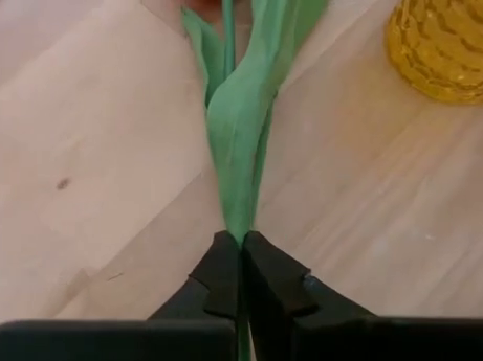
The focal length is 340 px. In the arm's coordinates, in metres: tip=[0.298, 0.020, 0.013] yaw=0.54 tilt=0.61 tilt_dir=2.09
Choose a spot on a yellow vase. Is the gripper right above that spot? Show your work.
Yellow vase: at (460, 42)
Spot straight below the gripper: (229, 256)
Offset right in the picture ≈ 0.078 m
Offset up in the picture ≈ 0.068 m
Picture right, in the arm's axes = (cos(yaw), sin(yaw)) = (cos(0.54), sin(0.54)) = (0.858, 0.514)
Picture up, in the arm's axes = (-sin(yaw), cos(yaw)) = (-0.514, 0.858)
Move = offset right × picture right + offset up × picture up = 0.078 × (0.858, 0.514) + 0.068 × (-0.514, 0.858) = (0.032, 0.098) m
New position = tip + move = (0.298, 0.020) + (0.032, 0.098) = (0.330, 0.118) m
Distance to move = √(0.032² + 0.098²) = 0.103 m
Lined up (within 0.02 m)? 0.103 ≥ 0.02, so no
